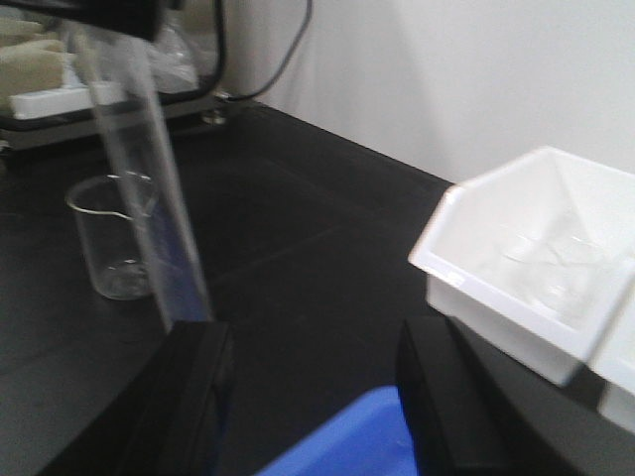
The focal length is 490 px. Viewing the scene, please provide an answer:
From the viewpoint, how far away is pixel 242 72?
1010mm

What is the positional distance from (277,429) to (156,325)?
0.529ft

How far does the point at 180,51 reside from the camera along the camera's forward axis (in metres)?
0.836

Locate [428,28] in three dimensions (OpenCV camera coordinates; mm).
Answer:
(157, -274, 687)

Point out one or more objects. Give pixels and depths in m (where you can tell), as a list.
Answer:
- glass beaker (112, 238)
- held test tube (148, 179): 0.240 m

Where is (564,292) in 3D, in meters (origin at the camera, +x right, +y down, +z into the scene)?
(0.262, 0.073, 0.519)

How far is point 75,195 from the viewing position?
43.5cm

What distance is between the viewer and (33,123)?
71.2 cm

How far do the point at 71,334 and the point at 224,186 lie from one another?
34.5cm

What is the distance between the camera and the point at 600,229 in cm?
52.6

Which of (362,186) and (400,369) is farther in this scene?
(362,186)

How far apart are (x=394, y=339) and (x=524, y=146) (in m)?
0.329

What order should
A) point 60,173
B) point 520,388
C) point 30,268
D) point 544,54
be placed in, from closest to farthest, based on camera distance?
point 520,388
point 30,268
point 544,54
point 60,173

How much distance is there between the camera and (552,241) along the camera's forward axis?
55.6cm

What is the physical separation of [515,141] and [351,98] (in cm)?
29.9

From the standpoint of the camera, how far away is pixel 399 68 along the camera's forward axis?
2.434 feet

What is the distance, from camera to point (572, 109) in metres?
0.573

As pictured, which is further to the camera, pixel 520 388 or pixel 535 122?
pixel 535 122
